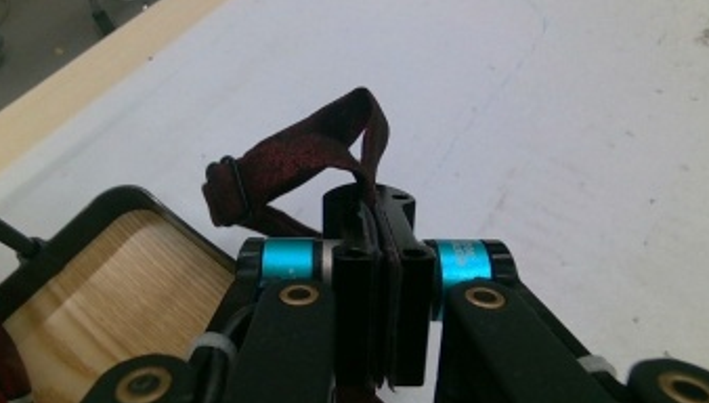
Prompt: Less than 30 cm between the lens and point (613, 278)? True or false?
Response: true

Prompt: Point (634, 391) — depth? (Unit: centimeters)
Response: about 5.8 cm

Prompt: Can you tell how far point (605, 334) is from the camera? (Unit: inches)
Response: about 8.5 in

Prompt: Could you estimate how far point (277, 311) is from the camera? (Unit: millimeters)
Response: about 67 mm

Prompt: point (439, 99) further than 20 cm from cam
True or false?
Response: true

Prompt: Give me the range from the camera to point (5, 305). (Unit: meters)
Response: about 0.198 m

